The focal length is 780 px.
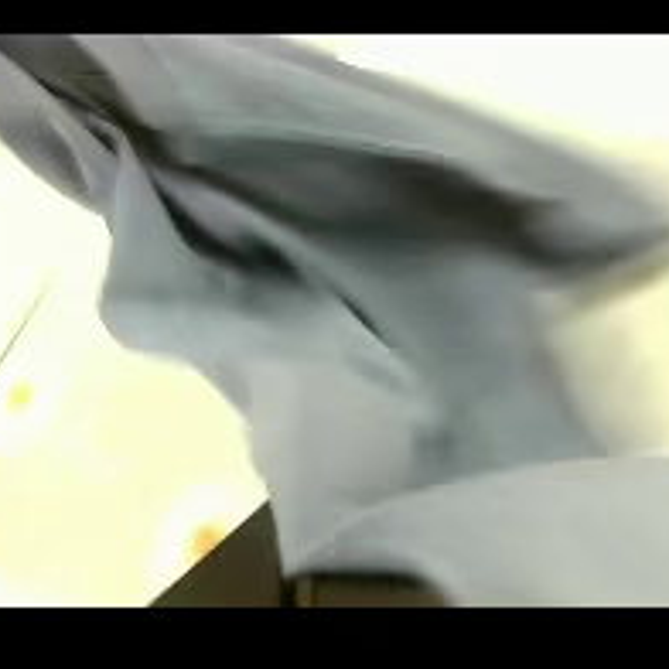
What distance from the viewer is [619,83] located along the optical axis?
59.3cm

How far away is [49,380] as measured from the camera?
0.80 m

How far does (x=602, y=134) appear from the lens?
0.58 m

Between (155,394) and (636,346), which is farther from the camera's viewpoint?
(155,394)

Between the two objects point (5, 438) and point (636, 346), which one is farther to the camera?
point (5, 438)

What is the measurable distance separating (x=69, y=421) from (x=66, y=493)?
0.07 metres

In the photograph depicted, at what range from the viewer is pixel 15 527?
2.436 ft

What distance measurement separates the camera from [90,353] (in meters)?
0.79

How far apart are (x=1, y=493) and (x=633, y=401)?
59.8 cm

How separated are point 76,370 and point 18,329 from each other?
119 millimetres

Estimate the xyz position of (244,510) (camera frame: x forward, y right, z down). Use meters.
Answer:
(0.632, -0.074, 0.144)

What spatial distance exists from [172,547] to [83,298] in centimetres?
30.7

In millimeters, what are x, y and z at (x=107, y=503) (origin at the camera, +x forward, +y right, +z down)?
(701, -208, 155)

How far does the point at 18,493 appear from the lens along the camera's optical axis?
0.76 m

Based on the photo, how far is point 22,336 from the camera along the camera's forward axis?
84.5 centimetres

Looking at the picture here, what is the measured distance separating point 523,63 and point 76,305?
0.50m

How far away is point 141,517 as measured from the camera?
2.224 feet

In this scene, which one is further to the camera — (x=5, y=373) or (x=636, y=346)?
(x=5, y=373)

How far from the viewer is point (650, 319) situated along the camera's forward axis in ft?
1.74

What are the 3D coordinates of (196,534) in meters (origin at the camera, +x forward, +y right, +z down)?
(0.645, -0.116, 0.168)

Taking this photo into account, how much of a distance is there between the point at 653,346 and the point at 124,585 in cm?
46.1
